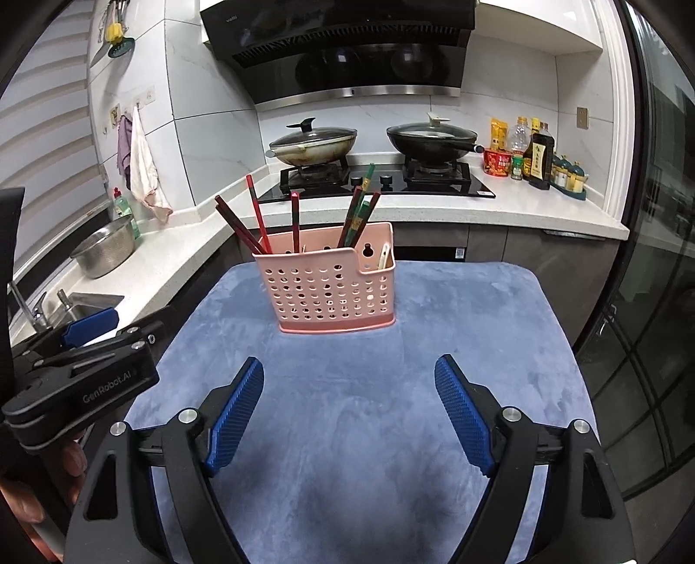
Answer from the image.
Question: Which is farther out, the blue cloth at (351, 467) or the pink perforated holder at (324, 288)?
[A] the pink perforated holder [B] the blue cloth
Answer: A

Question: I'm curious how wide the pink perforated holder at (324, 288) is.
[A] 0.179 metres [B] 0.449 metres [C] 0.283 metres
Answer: A

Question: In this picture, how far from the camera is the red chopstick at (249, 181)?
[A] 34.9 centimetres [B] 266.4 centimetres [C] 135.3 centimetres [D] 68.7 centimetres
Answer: A

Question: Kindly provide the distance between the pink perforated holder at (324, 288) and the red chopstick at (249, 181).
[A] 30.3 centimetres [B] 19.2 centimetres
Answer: B

